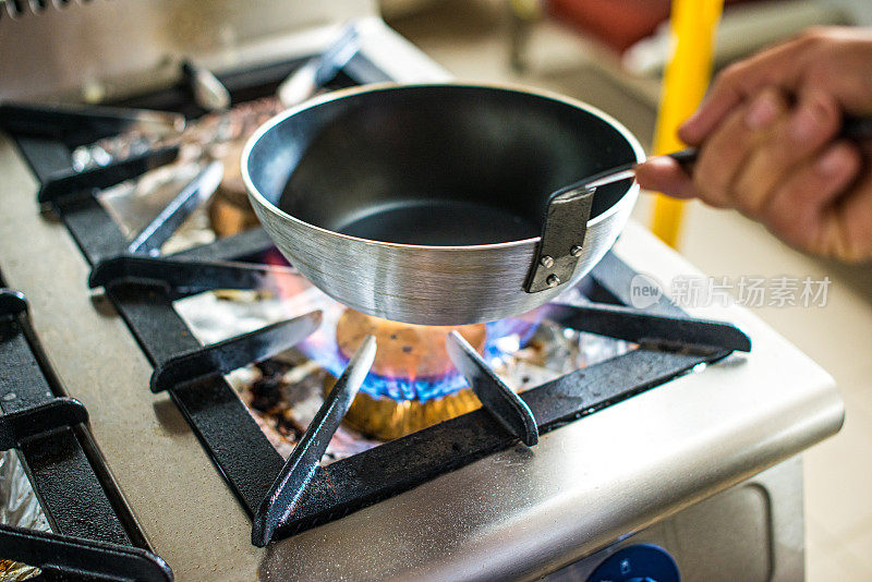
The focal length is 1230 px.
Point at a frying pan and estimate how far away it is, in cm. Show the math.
Position in the image: (441, 195)
Edges: (249, 195), (634, 198)
Apparent span = √((634 - 249)² + (198 - 195)²) = 385 px
Actual span ≈ 20.6 cm
Depth = focal length × actual span / apparent span = 1230 × 20.6 / 385 = 65.8 cm
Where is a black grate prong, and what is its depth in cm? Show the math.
Position in the image: (311, 447)
Edges: (254, 543), (374, 338)
Apparent span = √((374 - 254)² + (543 - 338)²) = 238 px
Actual span ≈ 10.5 cm
Depth = focal length × actual span / apparent span = 1230 × 10.5 / 238 = 54.3 cm
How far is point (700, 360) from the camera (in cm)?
60.4
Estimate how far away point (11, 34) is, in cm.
79.7
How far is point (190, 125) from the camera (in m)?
0.824
